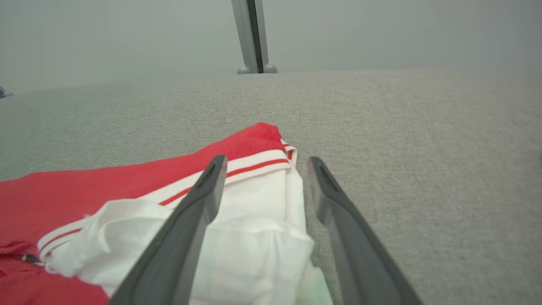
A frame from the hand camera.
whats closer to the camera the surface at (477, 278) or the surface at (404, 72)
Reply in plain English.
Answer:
That would be the surface at (477, 278).
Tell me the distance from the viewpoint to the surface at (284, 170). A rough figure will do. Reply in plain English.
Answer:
It's about 0.15 m away.
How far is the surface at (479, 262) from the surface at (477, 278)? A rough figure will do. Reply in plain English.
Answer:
~0.01 m
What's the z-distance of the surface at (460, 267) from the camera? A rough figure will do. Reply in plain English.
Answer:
About 0.11 m from the camera.
